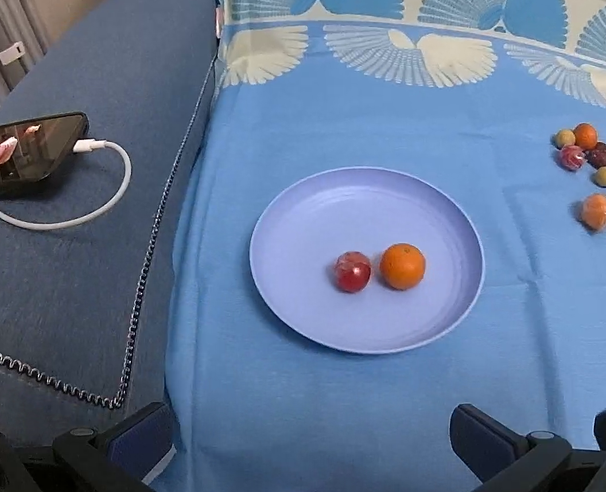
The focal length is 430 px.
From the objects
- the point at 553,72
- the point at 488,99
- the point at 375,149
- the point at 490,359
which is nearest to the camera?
the point at 490,359

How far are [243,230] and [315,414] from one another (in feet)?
0.618

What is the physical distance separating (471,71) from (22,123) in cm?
58.3

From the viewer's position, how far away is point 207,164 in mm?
458

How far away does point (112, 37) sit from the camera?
40.9 centimetres

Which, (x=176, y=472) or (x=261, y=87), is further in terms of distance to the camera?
(x=261, y=87)

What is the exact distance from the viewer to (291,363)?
1.046ft

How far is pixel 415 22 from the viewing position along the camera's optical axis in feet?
2.029

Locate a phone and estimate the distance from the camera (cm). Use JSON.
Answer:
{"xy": [0, 159], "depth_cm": 24.7}

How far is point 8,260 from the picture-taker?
0.717 feet

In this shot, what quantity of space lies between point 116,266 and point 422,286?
0.247 metres

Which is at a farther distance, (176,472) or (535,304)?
(535,304)

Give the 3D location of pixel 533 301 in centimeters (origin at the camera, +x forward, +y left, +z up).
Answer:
(33.8, -20.5, -4.5)

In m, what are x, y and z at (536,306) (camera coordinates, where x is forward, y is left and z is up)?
(0.335, -0.207, -0.048)

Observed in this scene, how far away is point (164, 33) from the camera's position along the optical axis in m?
0.448

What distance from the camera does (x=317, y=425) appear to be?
28.9 cm

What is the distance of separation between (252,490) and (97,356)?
14.1cm

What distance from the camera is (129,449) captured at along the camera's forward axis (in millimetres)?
97

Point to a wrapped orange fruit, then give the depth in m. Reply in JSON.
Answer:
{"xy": [597, 211], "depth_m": 0.375}
